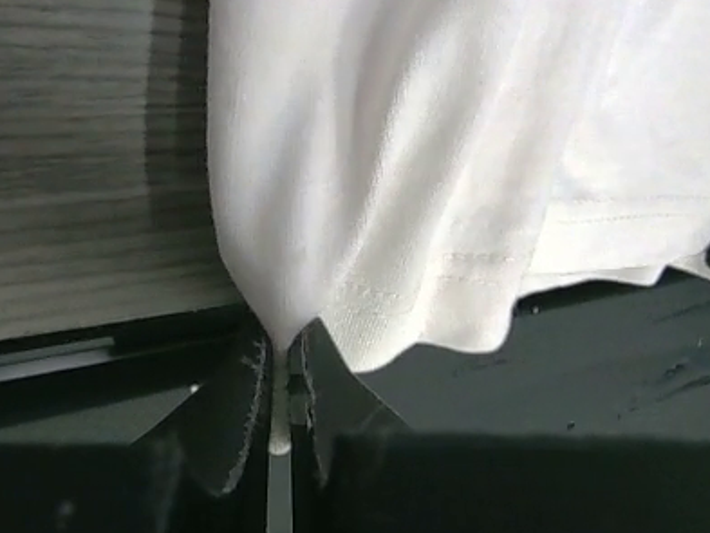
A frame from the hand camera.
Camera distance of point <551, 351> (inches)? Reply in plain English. That's 9.0in.
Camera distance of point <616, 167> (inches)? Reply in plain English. That's 7.3in.
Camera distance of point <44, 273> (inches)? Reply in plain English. That's 4.9in.
